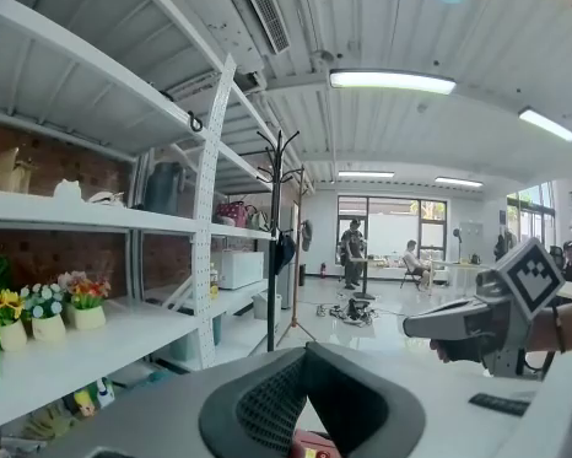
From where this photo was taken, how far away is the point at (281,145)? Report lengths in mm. That's 1282 millimeters.
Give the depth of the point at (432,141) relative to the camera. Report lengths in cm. I'd say 263.3 centimeters.
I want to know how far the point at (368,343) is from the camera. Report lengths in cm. 149.0 centimeters.
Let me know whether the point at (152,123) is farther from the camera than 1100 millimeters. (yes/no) no
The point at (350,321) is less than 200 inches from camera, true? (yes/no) yes
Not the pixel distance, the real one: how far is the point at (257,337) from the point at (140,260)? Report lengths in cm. It's about 102.6 centimeters.
